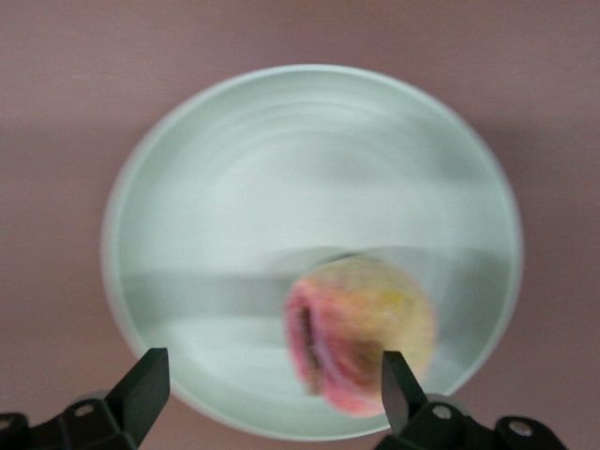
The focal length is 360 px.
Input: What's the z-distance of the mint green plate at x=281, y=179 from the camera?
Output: around 20.8 centimeters
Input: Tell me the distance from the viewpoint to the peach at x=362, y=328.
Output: around 18.3 centimeters
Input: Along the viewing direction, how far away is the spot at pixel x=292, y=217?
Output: around 21.5 centimeters
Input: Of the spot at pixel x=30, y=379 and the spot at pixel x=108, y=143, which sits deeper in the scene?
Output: the spot at pixel x=30, y=379
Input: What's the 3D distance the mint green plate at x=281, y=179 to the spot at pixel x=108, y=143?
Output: around 10.3 centimeters
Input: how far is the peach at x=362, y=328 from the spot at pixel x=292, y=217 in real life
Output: around 7.5 centimeters
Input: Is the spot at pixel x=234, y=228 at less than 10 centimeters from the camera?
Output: no
